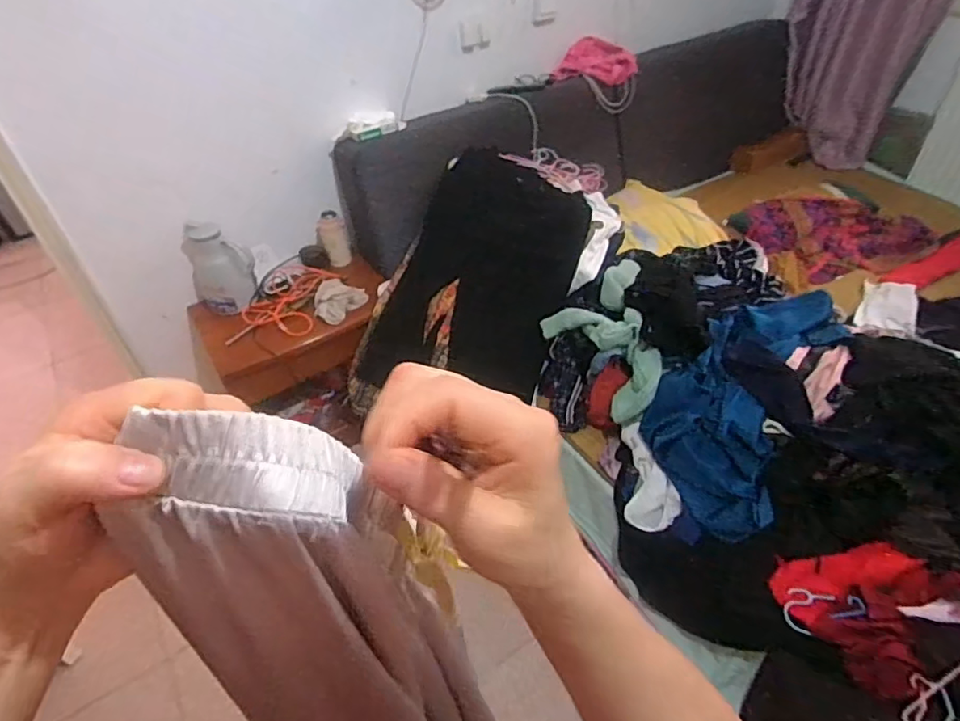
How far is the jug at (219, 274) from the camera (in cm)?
165.8
